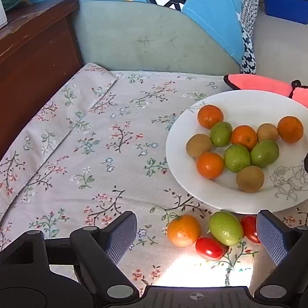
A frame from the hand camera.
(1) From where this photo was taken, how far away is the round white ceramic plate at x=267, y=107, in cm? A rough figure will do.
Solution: I'd estimate 34 centimeters.
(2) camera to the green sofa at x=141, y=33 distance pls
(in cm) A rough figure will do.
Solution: I'd say 44 centimeters.
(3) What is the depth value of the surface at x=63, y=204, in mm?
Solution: Somewhere near 303 millimeters.
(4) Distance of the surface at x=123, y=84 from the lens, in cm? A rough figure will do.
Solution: Approximately 47 centimeters.
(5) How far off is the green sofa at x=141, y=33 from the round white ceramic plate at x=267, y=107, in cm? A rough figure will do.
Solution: They're about 26 centimeters apart.
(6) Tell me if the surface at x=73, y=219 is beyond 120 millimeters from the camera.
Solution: Yes
